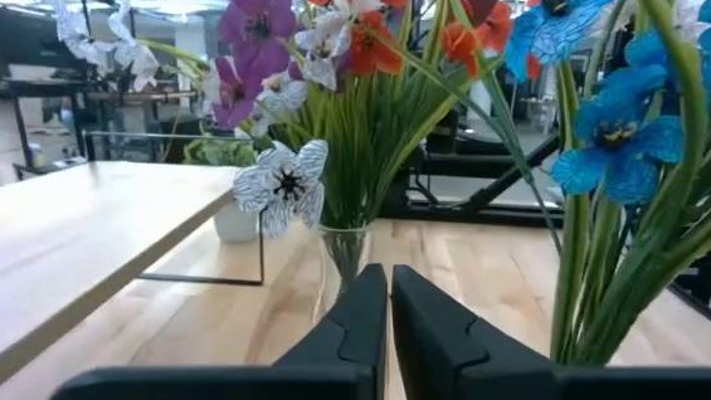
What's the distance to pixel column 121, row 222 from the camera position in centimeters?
~29.2 cm
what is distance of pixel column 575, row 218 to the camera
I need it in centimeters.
~14.9 cm
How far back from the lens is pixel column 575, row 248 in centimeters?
~15.4 cm
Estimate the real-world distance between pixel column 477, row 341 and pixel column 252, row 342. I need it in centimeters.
~37.2 cm
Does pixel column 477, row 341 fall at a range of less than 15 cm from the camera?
yep
